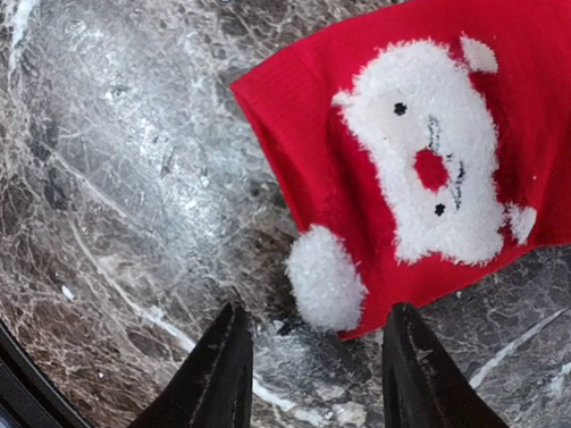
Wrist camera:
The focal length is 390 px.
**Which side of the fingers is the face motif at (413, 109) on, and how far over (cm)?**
2.2 right

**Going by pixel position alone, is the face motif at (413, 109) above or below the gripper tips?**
above

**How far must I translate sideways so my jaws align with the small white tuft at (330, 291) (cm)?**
0.2 right

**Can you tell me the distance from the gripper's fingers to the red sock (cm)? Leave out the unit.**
5.9

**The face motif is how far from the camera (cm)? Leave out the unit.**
9.1

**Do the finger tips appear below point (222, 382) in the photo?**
no

